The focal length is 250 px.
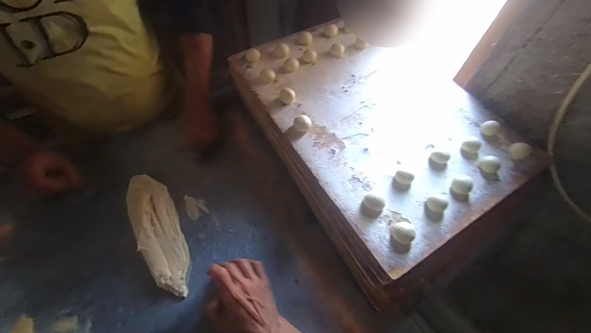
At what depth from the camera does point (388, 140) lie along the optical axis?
50.0 cm

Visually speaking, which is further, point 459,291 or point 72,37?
point 459,291

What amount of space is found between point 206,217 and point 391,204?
353 millimetres

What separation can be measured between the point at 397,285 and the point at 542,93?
454 millimetres

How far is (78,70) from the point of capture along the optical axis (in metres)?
0.505

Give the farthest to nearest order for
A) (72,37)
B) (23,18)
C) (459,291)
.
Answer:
(459,291) > (72,37) > (23,18)

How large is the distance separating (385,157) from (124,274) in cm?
52.2

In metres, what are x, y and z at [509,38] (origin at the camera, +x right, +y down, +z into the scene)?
(0.416, -0.247, 0.491)

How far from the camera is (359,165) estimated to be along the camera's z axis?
46.8 cm

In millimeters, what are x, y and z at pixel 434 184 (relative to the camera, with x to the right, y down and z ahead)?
(246, 32, 449)

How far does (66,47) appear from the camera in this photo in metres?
0.466

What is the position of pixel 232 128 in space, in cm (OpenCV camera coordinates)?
(-15.8, -9.7, 63.7)

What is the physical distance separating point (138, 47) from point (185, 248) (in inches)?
17.25

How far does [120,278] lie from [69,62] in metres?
0.423

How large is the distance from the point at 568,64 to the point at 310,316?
612mm

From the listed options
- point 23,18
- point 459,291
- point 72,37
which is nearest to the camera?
point 23,18

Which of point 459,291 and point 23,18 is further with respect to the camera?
point 459,291

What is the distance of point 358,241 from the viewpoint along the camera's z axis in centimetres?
40.7

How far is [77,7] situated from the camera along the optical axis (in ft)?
1.410

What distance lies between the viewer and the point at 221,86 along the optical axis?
79.5 cm

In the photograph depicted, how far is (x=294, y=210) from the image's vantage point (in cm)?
52.2

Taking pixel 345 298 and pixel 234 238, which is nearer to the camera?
pixel 345 298

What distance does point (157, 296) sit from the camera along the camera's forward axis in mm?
431
